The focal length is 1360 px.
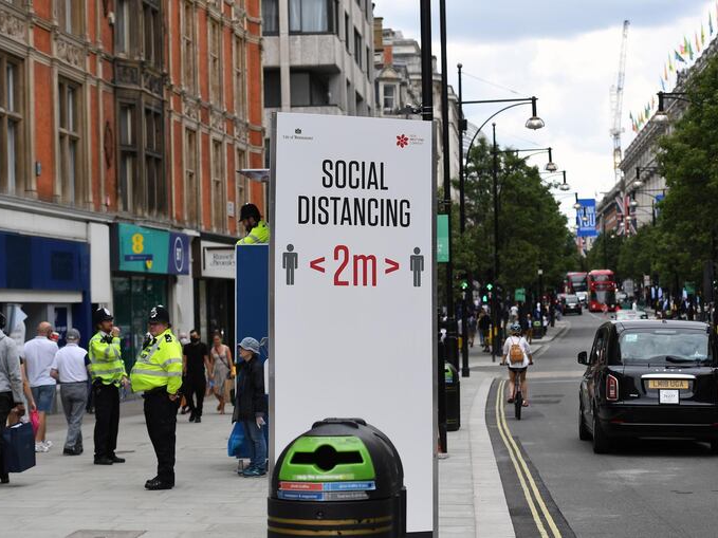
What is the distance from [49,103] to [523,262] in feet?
137

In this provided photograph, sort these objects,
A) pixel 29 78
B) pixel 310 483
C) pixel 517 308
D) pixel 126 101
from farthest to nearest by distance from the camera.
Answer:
pixel 517 308
pixel 126 101
pixel 29 78
pixel 310 483

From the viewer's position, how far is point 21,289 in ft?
87.1

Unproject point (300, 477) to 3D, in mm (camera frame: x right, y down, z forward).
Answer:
(-287, 1026, 6712)

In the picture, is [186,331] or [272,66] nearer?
[186,331]

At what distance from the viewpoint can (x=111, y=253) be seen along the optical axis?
3207 centimetres

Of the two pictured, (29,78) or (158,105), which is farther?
(158,105)

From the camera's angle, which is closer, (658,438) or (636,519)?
(636,519)

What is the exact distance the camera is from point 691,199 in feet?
154

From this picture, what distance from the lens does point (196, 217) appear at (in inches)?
1561

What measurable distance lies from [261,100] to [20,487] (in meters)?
33.9

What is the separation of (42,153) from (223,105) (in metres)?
15.0

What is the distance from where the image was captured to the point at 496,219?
56.6 meters

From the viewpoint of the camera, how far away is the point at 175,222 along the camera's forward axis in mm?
37234

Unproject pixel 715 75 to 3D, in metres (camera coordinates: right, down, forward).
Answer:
(10.95, -5.94, 41.98)

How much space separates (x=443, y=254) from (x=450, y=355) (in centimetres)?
1202

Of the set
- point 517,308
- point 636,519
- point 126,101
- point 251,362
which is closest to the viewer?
point 636,519

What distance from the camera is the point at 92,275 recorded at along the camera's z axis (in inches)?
1207

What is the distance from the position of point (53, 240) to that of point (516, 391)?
10.2m

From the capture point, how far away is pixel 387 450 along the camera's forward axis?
690 centimetres

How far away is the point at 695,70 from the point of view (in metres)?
50.5

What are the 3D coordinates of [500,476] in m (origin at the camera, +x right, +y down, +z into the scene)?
(1.64, 2.40, 15.77)

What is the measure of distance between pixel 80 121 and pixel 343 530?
25.3 meters
